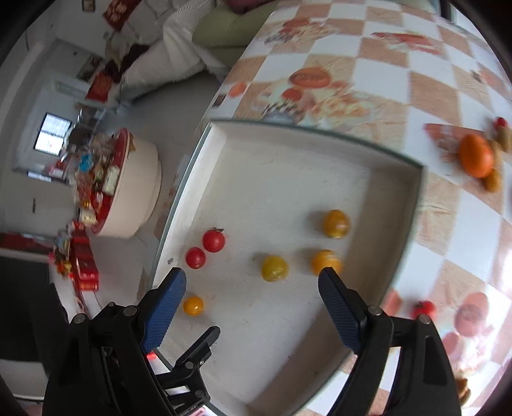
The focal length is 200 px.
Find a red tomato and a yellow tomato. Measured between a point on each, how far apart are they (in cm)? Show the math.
Red tomato: pixel (194, 257), depth ~ 19.0 cm
Yellow tomato: pixel (274, 269), depth ~ 14.7 cm
Offset in the image plane ~ 7.5 cm
Depth offset = 19.0 - 14.7 = 4.3 cm
Total distance = sqrt(offset in the image plane**2 + depth offset**2) = sqrt(7.5**2 + 4.3**2) = 8.6 cm
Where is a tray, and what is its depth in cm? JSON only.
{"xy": [262, 182], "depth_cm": 18.6}
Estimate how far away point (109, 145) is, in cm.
103.1
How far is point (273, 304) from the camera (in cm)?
16.0
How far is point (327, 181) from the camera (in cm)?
15.5
